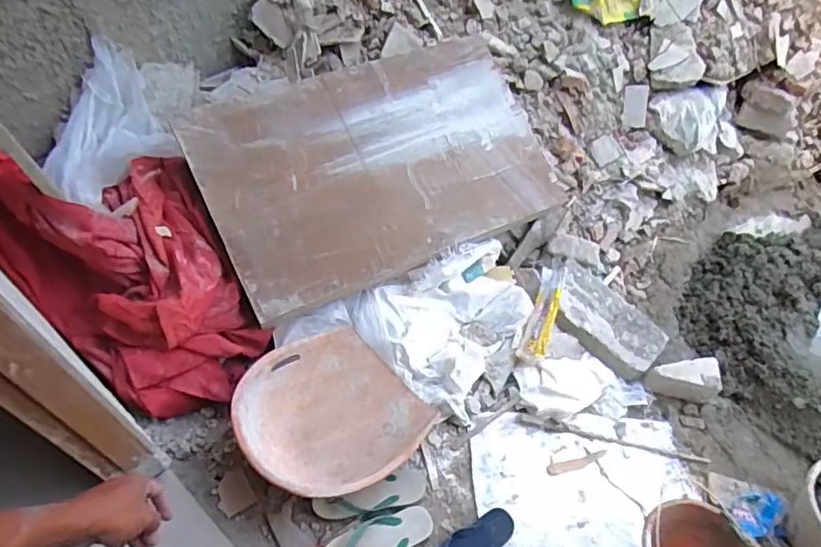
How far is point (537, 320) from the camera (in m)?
1.677
